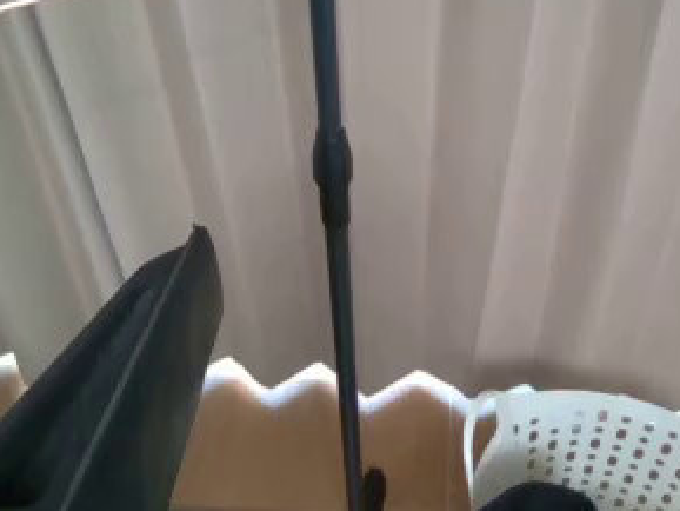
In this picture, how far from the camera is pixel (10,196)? 1.27m
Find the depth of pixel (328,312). 1.42m
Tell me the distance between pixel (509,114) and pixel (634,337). 0.51m
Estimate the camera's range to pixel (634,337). 1.29m
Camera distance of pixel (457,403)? 1.47m
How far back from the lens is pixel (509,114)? 1.03m
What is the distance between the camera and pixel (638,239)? 1.14m
